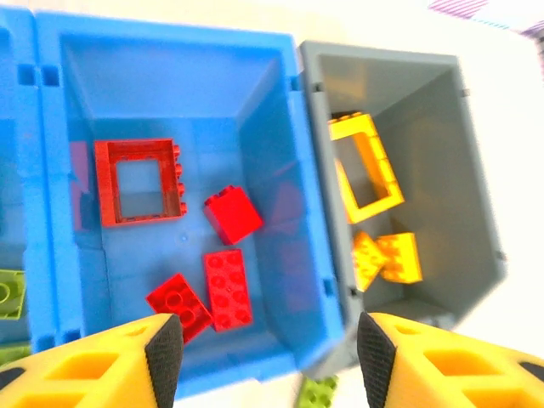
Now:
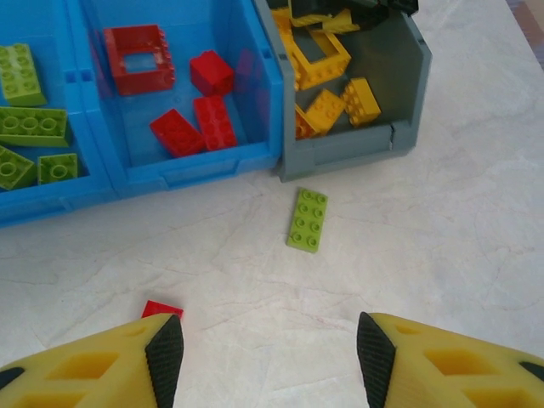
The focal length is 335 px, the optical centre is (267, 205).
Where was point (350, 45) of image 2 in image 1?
[404, 182]
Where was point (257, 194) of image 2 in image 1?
hidden
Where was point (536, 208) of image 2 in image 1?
hidden
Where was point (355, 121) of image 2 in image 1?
[389, 280]
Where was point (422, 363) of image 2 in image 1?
on the gripper
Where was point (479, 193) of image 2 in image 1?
hidden
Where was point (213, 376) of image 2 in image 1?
out of view
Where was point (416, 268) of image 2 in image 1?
out of view
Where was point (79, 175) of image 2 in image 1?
hidden
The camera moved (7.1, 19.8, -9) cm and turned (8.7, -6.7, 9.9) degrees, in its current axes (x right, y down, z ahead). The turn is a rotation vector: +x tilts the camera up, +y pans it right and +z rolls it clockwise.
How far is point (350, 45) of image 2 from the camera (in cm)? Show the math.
Match in image 1: (404, 182)
Lens distortion: small
Corrected for the turn = (404, 182) rotated by (-8.7, 6.7, -9.9) degrees = (449, 205)
Parallax in y = 205 - 45 = 160 px
Pixels from centre = 205 - 205 = 0 px
Depth = (focal length · move down - pixels from centre · move ahead) / parallax = (335 · 19.8 - 0 · (-9)) / 160 = (6633 - 0) / 160 = 6633 / 160 = 41.5 cm
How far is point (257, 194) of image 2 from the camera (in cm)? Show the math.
Match in image 1: hidden, so can't triangulate
Depth ≈ 35.6 cm
